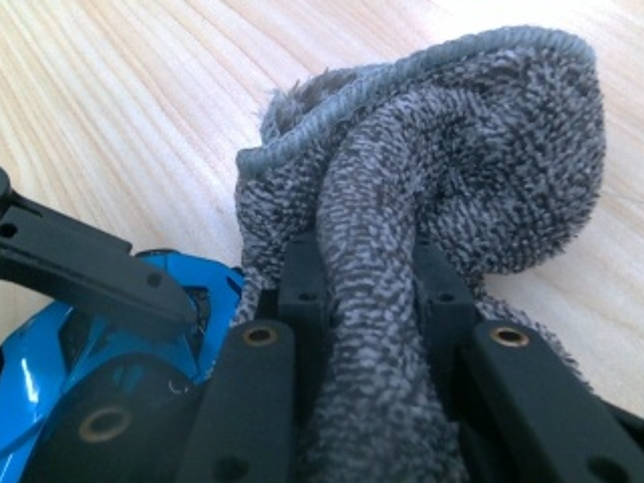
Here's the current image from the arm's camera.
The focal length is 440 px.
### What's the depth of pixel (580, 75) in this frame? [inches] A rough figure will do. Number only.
3

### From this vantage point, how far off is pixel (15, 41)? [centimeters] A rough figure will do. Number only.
19

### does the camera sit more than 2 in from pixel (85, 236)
yes

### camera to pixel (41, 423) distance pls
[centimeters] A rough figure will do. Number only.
9

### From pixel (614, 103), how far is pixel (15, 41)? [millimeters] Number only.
244

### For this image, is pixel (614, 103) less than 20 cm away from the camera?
yes

